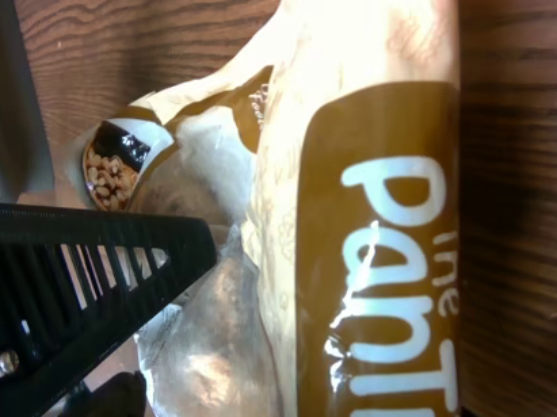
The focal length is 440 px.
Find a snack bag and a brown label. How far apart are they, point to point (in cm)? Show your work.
Snack bag: at (301, 152), depth ≈ 7.4 cm
Brown label: at (377, 198), depth ≈ 6.3 cm
Offset across the image ≈ 1.3 cm
Depth offset = 7.4 − 6.3 = 1.1 cm
Straight-line distance = √(offset across the image² + depth offset²) = √(1.3² + 1.1²) = 1.7 cm
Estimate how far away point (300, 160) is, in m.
0.076
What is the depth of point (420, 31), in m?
0.065
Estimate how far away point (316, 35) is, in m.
0.074
